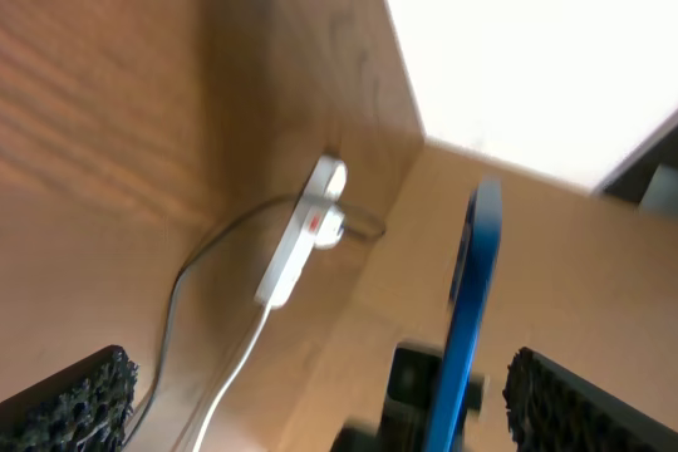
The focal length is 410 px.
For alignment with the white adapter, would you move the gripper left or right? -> left
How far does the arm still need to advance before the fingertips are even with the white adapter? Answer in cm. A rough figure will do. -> approximately 38 cm
